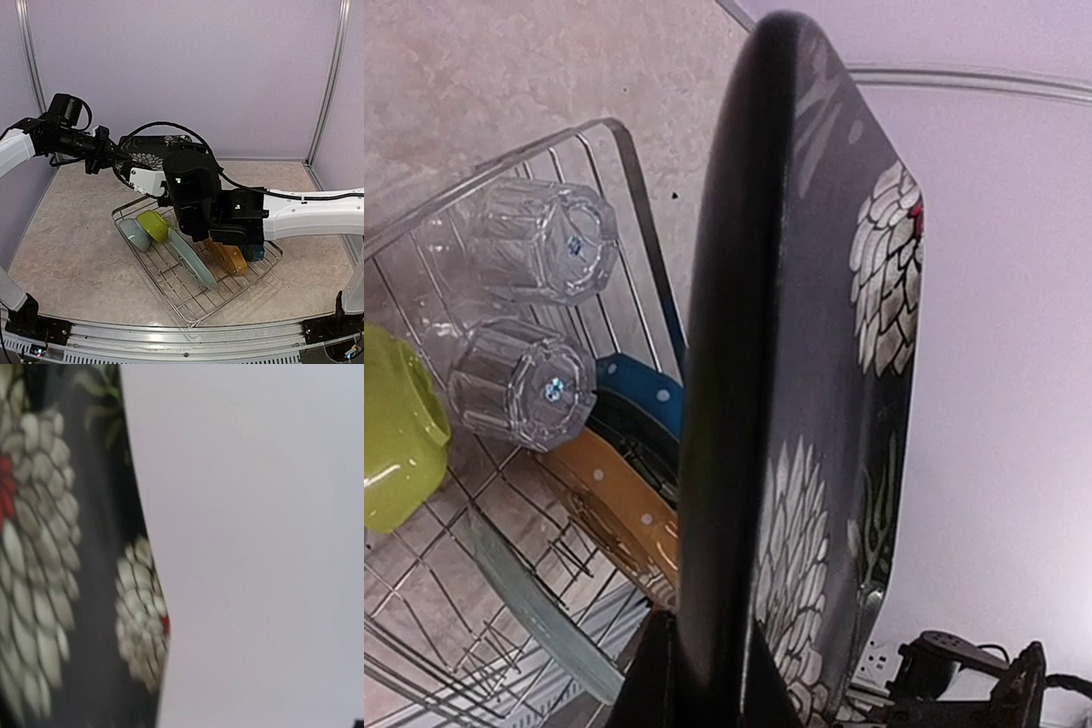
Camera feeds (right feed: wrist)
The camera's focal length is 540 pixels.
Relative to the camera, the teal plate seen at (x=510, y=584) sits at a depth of 26.4 cm.
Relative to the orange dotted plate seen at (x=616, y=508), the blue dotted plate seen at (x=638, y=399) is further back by 4.9 cm.
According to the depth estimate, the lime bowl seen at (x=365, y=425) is 19.2 cm from the camera.
